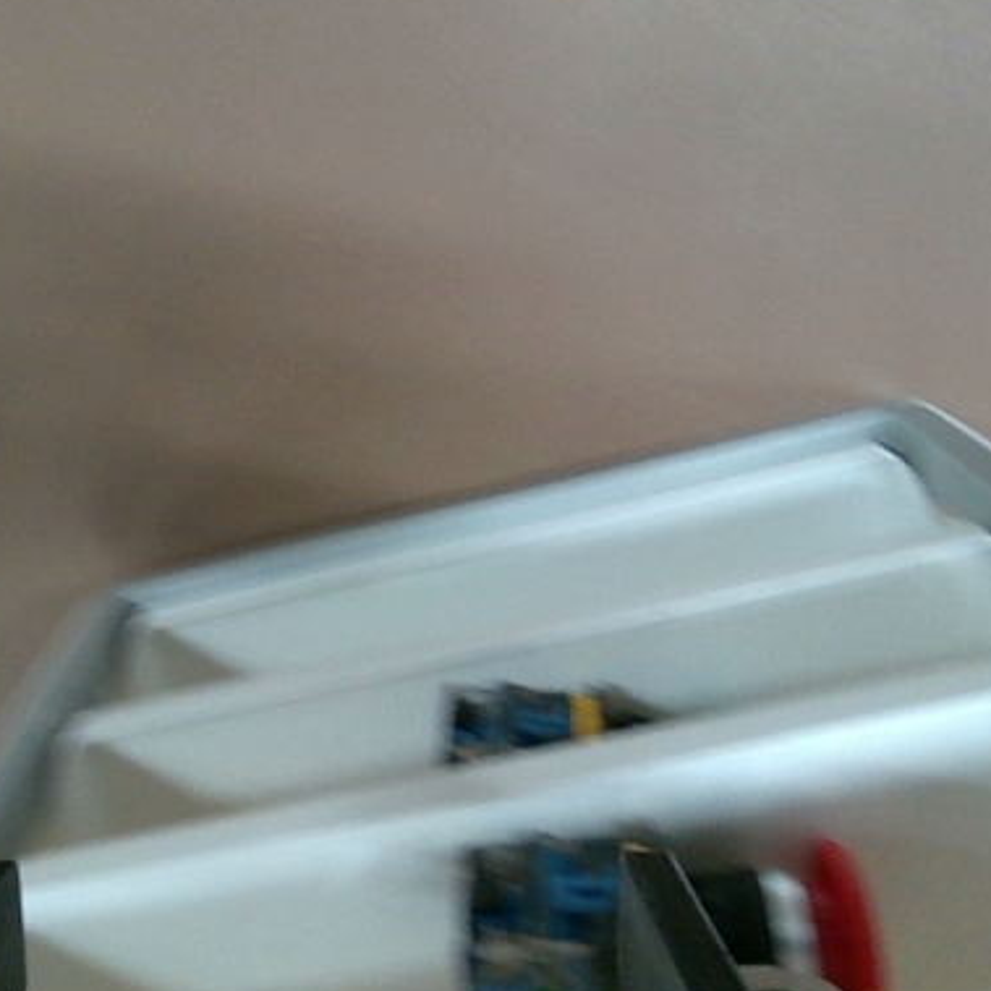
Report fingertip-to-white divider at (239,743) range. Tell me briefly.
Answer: approx 12.0 cm
